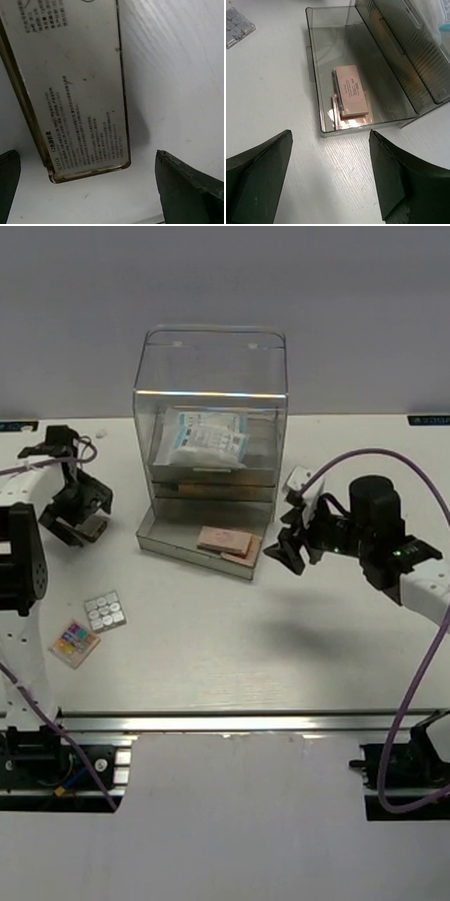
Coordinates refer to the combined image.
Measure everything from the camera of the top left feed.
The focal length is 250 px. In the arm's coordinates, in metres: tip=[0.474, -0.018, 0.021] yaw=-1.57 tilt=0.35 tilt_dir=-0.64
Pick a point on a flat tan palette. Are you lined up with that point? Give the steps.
Flat tan palette: at (68, 69)
Where the gripper would land: (85, 156)
Gap right in the picture ≈ -0.007 m
Gap up in the picture ≈ 0.057 m
Picture right, in the arm's axes = (cos(yaw), sin(yaw)) = (cos(-1.57), sin(-1.57)) = (0.001, -1.000)
Picture up, in the arm's axes = (-sin(yaw), cos(yaw)) = (1.000, 0.001)
Move = gap right × picture right + gap up × picture up = -0.007 × (0.001, -1.000) + 0.057 × (1.000, 0.001) = (0.057, 0.007) m
New position = tip + move = (0.474, -0.018) + (0.057, 0.007) = (0.531, -0.011) m
Distance to move = √(0.057² + 0.007²) = 0.057 m
Lined up (within 0.02 m)? 0.057 ≥ 0.02, so no
